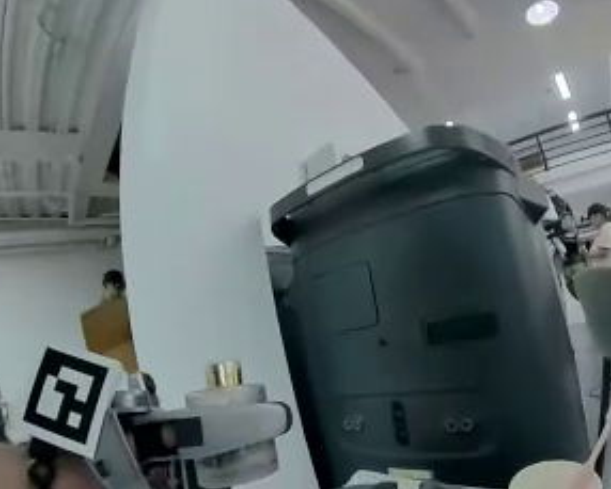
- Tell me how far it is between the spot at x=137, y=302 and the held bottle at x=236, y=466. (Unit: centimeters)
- Around 54.2 cm
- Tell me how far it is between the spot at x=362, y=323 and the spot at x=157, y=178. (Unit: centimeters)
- Around 46.0 cm
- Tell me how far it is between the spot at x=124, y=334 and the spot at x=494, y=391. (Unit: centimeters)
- Around 158.1 cm
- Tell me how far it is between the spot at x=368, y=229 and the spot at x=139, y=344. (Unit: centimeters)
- Around 50.6 cm
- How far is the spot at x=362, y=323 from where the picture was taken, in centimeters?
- Around 56.7 cm
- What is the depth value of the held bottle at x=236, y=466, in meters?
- Around 0.203 m
